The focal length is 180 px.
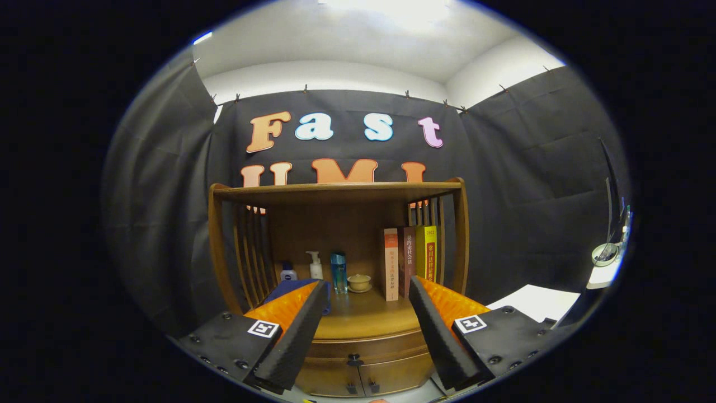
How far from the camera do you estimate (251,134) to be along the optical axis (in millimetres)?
1015

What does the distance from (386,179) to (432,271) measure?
0.715 metres

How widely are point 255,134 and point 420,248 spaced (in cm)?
128.9

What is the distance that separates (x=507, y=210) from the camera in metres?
1.040

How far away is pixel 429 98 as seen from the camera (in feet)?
4.913

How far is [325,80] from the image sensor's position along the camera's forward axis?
1.310m

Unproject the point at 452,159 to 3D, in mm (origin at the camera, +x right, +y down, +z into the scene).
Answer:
(685, -439, 1249)

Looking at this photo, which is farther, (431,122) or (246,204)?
(431,122)

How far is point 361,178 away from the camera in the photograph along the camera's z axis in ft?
3.535

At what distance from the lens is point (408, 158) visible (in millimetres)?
1177

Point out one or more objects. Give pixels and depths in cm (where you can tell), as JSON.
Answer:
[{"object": "wooden shelf", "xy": [335, 192]}, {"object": "small dark knob", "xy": [355, 359]}, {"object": "saucer", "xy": [359, 290], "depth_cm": 64.6}, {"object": "white pump bottle", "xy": [316, 265], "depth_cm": 67.3}, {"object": "wooden cabinet", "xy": [364, 335], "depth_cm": 36.2}, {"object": "blue label", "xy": [287, 272], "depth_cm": 64.6}]

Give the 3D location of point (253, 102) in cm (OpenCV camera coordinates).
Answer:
(-92.8, -103.0, 106.4)

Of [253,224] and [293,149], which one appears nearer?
[253,224]

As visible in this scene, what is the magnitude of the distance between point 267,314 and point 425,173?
4.103 feet

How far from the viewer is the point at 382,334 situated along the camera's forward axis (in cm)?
36.2

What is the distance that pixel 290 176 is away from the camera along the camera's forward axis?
1017mm

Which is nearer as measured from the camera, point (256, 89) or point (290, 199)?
point (290, 199)

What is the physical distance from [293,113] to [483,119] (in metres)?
1.599
